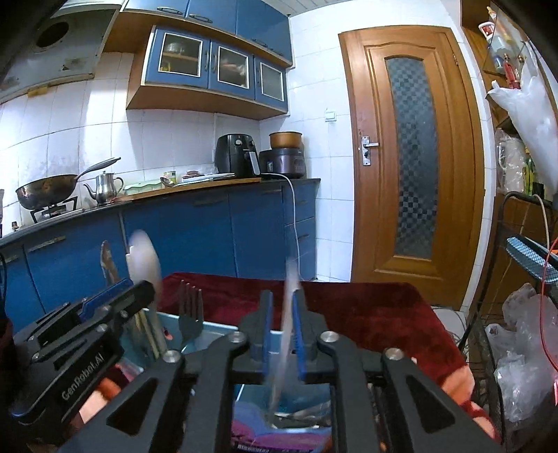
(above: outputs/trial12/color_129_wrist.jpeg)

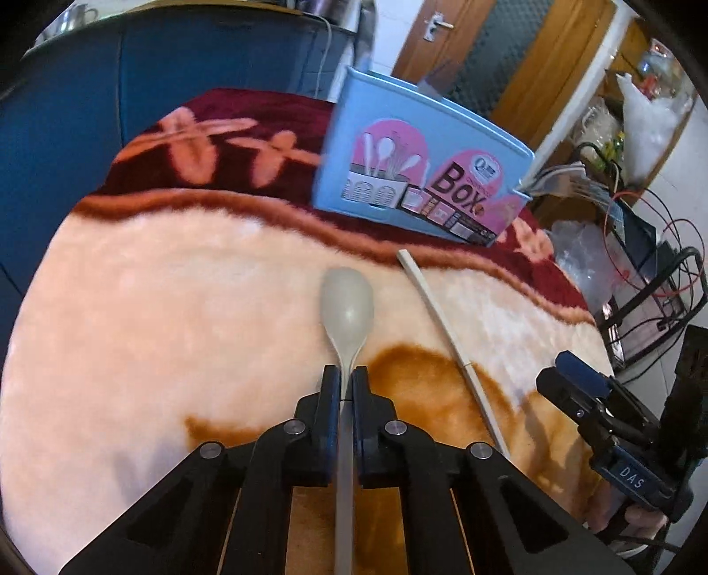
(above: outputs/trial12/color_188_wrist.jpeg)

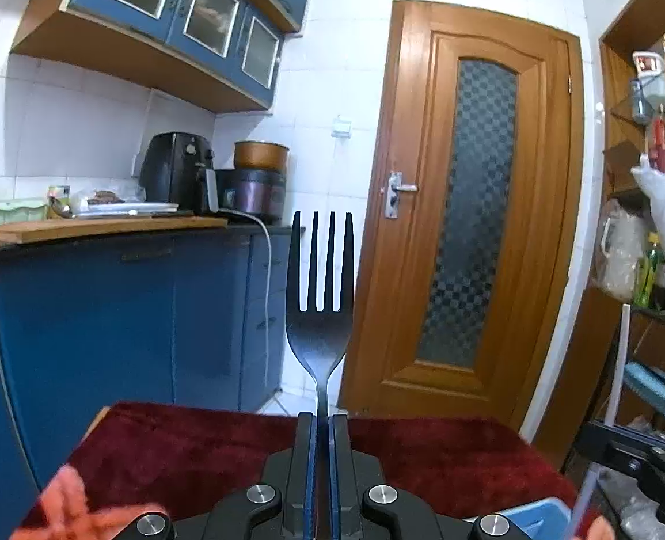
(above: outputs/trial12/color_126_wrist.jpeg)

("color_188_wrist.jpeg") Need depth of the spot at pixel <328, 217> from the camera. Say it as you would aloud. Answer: nineteen centimetres
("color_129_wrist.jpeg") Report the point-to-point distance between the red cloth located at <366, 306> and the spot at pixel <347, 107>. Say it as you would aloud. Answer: one hundred thirty-three centimetres
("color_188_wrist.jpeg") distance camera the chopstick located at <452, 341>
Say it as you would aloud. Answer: sixteen centimetres
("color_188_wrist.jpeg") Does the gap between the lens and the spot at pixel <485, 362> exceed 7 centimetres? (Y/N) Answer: Y
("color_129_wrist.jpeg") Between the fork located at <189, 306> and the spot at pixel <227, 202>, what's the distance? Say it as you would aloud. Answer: seventy-eight centimetres
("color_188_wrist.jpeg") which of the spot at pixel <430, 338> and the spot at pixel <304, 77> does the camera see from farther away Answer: the spot at pixel <304, 77>
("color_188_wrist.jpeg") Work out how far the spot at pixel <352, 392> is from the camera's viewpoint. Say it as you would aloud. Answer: eleven centimetres
